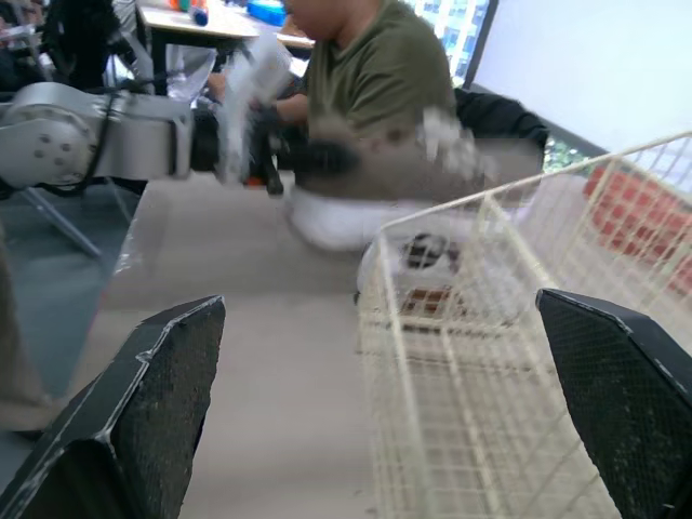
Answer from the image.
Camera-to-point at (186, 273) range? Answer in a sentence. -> The camera is 36.9cm from the point at (186, 273).
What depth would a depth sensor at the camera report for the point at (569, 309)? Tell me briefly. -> About 8.9cm from the camera.
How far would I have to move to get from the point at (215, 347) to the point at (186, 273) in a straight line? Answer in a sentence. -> It comes to 29.4cm.
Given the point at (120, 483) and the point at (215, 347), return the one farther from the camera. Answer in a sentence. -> The point at (215, 347) is more distant.
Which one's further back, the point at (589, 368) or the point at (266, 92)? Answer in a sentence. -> I think the point at (266, 92).
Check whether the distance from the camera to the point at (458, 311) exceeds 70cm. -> No.
